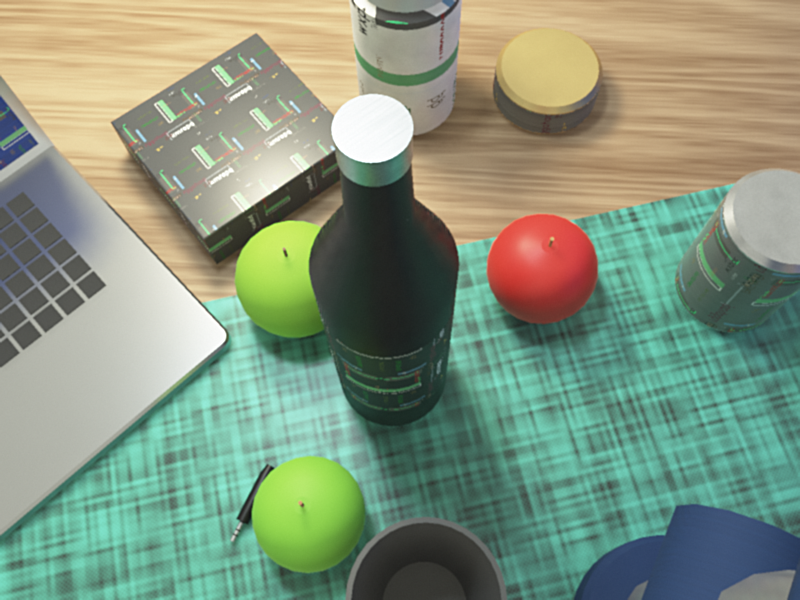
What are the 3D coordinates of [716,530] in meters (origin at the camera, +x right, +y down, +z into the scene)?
(0.151, 0.110, 0.380)

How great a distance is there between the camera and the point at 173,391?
0.563m

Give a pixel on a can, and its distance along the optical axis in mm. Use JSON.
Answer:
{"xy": [547, 80], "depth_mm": 628}

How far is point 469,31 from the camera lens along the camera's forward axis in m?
0.692

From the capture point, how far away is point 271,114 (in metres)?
0.610

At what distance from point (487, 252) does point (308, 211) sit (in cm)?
14.4

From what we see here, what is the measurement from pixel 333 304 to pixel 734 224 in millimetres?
266

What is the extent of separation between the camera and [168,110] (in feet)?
2.012

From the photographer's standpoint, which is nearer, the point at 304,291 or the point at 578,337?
the point at 304,291

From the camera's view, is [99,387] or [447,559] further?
[99,387]

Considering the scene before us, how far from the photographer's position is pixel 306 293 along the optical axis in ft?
1.720

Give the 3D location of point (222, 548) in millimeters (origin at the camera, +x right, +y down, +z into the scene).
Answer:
(-117, 164, 527)

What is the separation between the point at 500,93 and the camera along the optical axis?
0.637 metres

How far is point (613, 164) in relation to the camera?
2.091 feet

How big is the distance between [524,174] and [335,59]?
193mm

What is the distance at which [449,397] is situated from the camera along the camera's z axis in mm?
565

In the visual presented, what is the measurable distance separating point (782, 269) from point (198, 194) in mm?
397

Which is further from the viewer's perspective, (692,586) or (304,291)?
(304,291)
